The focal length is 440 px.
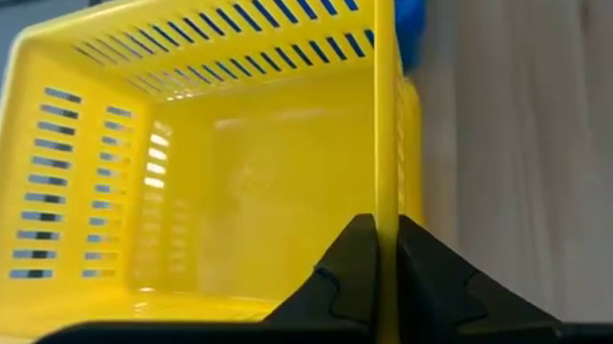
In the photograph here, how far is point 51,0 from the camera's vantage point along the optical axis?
212.8cm

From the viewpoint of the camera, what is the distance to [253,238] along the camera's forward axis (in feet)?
0.64

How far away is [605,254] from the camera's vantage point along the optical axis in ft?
0.73

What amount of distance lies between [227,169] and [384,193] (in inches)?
4.85

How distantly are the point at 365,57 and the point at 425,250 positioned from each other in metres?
0.11

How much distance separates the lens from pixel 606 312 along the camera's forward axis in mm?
219

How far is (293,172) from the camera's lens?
0.19 metres

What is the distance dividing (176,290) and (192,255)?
18 mm

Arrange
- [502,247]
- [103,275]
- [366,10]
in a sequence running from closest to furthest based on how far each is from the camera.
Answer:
[366,10]
[103,275]
[502,247]

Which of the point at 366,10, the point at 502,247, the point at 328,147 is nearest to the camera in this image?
the point at 366,10

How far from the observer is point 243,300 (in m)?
0.19

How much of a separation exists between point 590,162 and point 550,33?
0.289 ft

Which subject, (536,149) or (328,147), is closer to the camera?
(328,147)

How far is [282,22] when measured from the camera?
16.5 cm

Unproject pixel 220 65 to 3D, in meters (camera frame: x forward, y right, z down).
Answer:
(0.197, -0.037, -0.047)

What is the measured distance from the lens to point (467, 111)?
274 millimetres

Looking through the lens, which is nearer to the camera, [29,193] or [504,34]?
[29,193]

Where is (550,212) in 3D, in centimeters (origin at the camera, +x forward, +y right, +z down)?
(24.0, 14.1, 2.4)

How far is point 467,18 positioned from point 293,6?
0.18 metres

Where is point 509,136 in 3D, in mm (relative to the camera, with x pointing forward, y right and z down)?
(259, 126, -22)

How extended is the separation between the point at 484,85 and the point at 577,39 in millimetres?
63

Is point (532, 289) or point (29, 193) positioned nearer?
point (29, 193)

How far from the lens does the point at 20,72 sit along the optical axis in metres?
0.19
